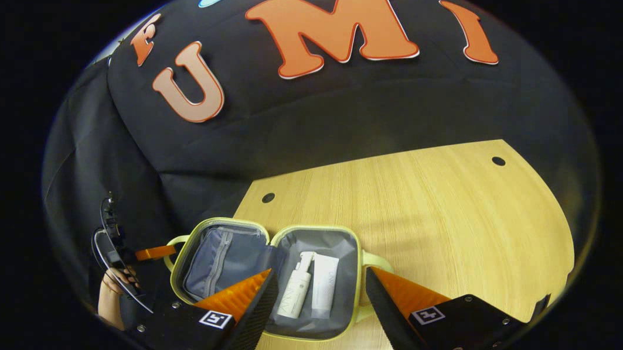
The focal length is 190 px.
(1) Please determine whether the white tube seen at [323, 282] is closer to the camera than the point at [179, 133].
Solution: Yes
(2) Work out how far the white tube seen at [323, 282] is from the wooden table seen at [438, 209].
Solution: Around 34.4 cm
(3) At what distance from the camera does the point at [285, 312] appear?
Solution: Around 26.6 cm
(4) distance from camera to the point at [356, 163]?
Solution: Around 67.5 cm
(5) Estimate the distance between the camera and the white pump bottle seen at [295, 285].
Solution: Around 31.9 cm
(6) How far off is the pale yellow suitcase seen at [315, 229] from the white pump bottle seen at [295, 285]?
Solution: Around 15.4 cm
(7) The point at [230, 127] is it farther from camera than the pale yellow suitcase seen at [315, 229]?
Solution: Yes
